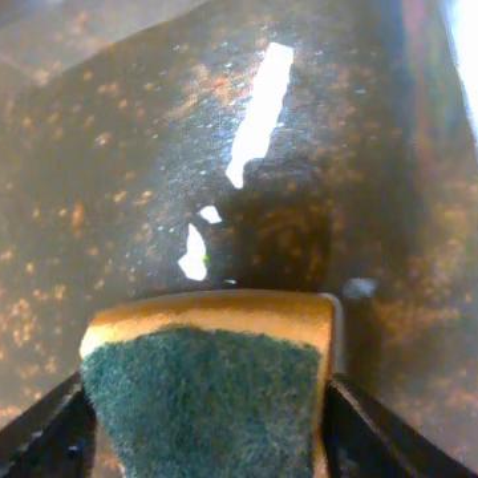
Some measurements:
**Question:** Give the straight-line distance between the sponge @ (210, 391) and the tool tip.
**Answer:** 0.011 m.

